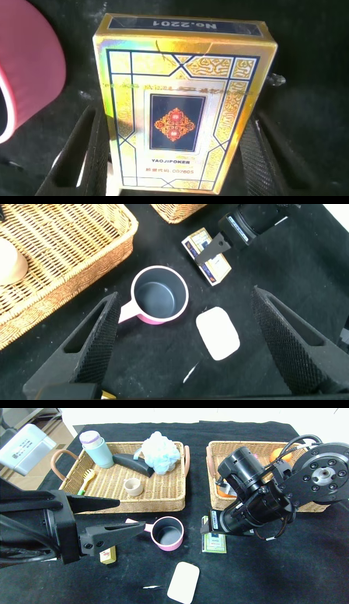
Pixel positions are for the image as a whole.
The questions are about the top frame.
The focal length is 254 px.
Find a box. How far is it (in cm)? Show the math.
Location: (179, 94)
Endpoints: (103, 100), (252, 108)
Apparent span = sqrt((252 - 103)^2 + (108 - 100)^2) = 149 px
Actual span: about 6.7 cm
Distance = focal length * actual span / apparent span = 254 * 6.7 / 149 = 11.4 cm
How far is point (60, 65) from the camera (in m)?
0.16
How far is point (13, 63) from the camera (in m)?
0.13
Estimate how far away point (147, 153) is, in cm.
13.6
